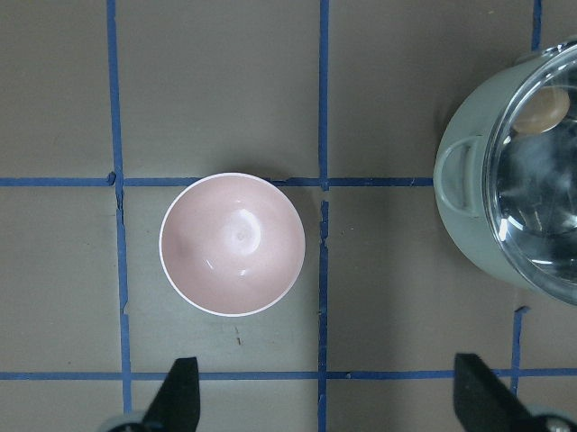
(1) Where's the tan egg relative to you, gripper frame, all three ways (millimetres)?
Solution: right by 239 / up by 138 / forward by 264
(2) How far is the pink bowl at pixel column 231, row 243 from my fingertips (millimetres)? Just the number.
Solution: 337
